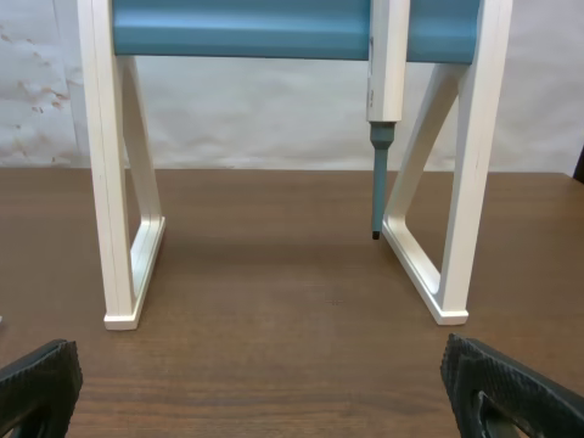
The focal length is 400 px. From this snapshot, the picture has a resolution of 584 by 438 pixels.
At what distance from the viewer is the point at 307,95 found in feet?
1.957

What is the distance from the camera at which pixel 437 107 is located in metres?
0.366

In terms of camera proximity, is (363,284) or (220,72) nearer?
(363,284)

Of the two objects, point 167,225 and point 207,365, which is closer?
point 207,365

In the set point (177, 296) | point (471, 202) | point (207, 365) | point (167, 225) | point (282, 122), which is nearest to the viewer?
point (207, 365)

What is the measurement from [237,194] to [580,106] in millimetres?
557

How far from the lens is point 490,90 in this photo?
0.306 meters

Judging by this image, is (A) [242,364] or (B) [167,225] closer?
(A) [242,364]

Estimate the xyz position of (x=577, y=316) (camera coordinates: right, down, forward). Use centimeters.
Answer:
(26.1, 9.0, 38.3)

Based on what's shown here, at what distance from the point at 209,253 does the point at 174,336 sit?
4.75 inches

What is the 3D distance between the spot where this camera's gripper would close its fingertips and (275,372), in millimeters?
222

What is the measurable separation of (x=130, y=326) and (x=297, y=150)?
39.4 cm

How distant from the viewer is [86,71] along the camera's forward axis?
0.867ft

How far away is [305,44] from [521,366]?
0.842ft

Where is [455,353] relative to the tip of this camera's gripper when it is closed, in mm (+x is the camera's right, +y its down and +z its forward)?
(47, 2, 1)

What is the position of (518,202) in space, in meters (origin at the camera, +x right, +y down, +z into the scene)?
(0.317, -0.023, 0.583)

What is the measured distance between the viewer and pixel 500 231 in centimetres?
50.9

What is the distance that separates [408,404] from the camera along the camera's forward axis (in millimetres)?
290

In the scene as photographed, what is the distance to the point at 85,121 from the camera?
0.567 m

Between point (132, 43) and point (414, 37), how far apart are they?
0.200 meters

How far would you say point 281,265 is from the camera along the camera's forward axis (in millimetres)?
419

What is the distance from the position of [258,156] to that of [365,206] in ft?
0.623

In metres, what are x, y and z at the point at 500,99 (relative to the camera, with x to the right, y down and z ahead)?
(0.319, -0.185, 0.638)

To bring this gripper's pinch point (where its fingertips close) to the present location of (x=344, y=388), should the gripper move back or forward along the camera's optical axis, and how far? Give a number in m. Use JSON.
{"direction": "forward", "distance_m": 0.197}

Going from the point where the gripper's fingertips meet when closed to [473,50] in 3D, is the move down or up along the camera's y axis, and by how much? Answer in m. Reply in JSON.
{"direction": "up", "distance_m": 0.154}

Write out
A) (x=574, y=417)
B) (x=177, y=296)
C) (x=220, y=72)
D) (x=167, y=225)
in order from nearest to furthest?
(x=574, y=417), (x=177, y=296), (x=167, y=225), (x=220, y=72)

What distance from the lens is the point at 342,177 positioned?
62.2 centimetres
